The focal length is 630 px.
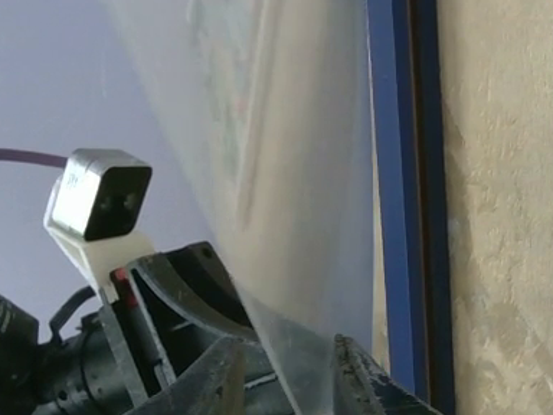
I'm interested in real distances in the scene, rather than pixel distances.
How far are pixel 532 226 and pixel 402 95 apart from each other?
2.53 inches

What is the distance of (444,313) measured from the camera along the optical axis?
0.22 m

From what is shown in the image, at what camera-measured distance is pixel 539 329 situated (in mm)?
175

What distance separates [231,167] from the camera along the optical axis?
601mm

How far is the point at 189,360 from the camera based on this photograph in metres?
0.29

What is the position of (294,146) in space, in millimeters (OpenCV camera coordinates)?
(12, -39, 403)

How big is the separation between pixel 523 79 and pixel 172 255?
0.21 metres

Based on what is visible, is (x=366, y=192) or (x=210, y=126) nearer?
(x=366, y=192)

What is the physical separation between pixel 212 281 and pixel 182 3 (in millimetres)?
525

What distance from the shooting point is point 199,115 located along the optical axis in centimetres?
77.6

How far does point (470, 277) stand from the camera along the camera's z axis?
209 mm

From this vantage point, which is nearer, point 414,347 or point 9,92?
point 414,347

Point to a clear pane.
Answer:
(306, 206)

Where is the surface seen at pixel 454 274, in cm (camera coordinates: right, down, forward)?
(6.3, 2.4, 21.9)

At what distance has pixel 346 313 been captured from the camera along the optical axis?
33.8 cm

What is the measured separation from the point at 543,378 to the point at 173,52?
0.67 m

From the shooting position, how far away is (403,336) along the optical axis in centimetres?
22.3

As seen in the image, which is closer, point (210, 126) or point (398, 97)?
point (398, 97)
